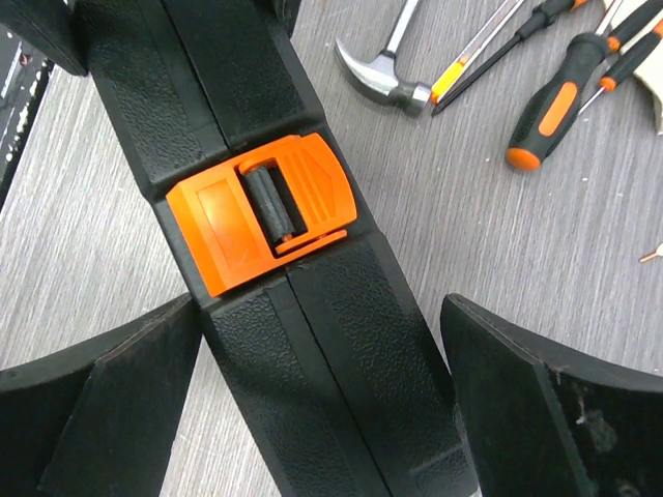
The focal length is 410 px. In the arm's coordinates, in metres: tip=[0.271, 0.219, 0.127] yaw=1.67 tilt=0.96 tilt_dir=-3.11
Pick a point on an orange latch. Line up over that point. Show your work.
Orange latch: pixel (231, 251)
Where the gripper would land: (319, 301)
Error right in the picture ≈ -0.028 m
Error up in the picture ≈ 0.016 m
Picture right, in the arm's axes = (cos(yaw), sin(yaw)) = (cos(1.67), sin(1.67)) = (-0.099, 0.995)
Picture up, in the arm's axes = (-sin(yaw), cos(yaw)) = (-0.995, -0.099)
Move = error right × picture right + error up × picture up = -0.028 × (-0.099, 0.995) + 0.016 × (-0.995, -0.099) = (-0.013, -0.029) m
Target = tip + move = (0.271, 0.219) + (-0.013, -0.029) = (0.258, 0.190) m
Length of the move = √((-0.013)² + (-0.029)²) = 0.032 m
Already lined up (within 0.02 m)? 0.032 ≥ 0.02, so no
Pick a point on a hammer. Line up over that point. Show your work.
Hammer: pixel (376, 80)
Where the gripper would land: (319, 301)
Error right in the picture ≈ 0.045 m
Error up in the picture ≈ 0.141 m
Picture right, in the arm's axes = (cos(yaw), sin(yaw)) = (cos(1.67), sin(1.67)) = (-0.099, 0.995)
Picture up, in the arm's axes = (-sin(yaw), cos(yaw)) = (-0.995, -0.099)
Move = error right × picture right + error up × picture up = 0.045 × (-0.099, 0.995) + 0.141 × (-0.995, -0.099) = (-0.145, 0.031) m
Target = tip + move = (0.271, 0.219) + (-0.145, 0.031) = (0.126, 0.250) m
Length of the move = √((-0.145)² + 0.031²) = 0.148 m
Already lined up (within 0.02 m)? 0.148 ≥ 0.02, so no
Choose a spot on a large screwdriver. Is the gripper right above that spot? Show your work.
Large screwdriver: pixel (549, 116)
Where the gripper would land: (319, 301)
Error right in the picture ≈ 0.153 m
Error up in the picture ≈ 0.112 m
Picture right, in the arm's axes = (cos(yaw), sin(yaw)) = (cos(1.67), sin(1.67)) = (-0.099, 0.995)
Picture up, in the arm's axes = (-sin(yaw), cos(yaw)) = (-0.995, -0.099)
Move = error right × picture right + error up × picture up = 0.153 × (-0.099, 0.995) + 0.112 × (-0.995, -0.099) = (-0.127, 0.141) m
Target = tip + move = (0.271, 0.219) + (-0.127, 0.141) = (0.144, 0.360) m
Length of the move = √((-0.127)² + 0.141²) = 0.190 m
Lined up (within 0.02 m)? 0.190 ≥ 0.02, so no
